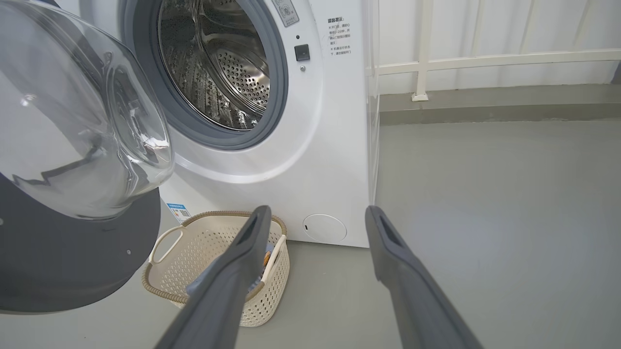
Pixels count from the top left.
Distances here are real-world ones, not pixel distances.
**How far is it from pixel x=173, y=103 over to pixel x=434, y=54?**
103.8 cm

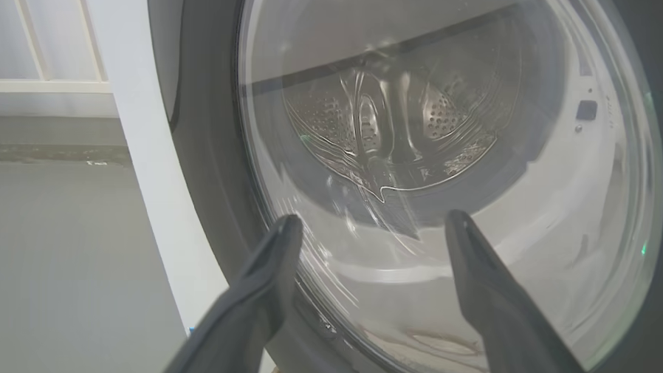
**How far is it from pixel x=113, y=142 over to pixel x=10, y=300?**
58.8 cm

